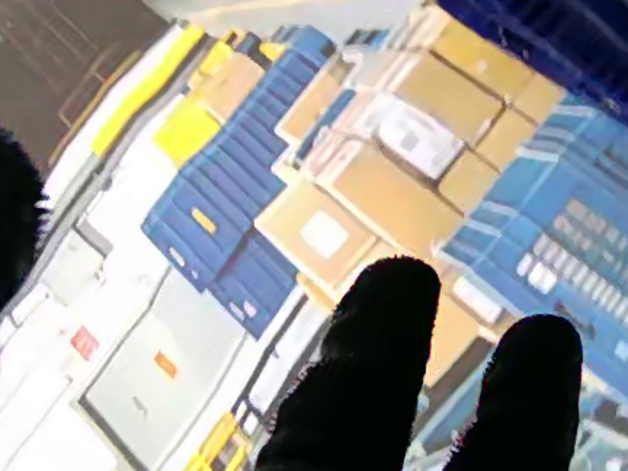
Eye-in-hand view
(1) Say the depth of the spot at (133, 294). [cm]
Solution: Roughly 71.4 centimeters.
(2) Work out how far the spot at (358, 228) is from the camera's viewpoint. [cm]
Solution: Roughly 61.1 centimeters.
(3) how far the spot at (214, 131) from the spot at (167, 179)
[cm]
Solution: Roughly 5.8 centimeters.
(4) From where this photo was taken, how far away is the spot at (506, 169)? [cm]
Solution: Roughly 56.6 centimeters.
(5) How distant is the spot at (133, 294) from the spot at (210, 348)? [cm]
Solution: Roughly 9.6 centimeters.
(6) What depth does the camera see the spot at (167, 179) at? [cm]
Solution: Roughly 72.0 centimeters.
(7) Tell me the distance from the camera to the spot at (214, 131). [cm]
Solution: Roughly 70.7 centimeters.
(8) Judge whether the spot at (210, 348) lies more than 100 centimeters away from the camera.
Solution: Nope.
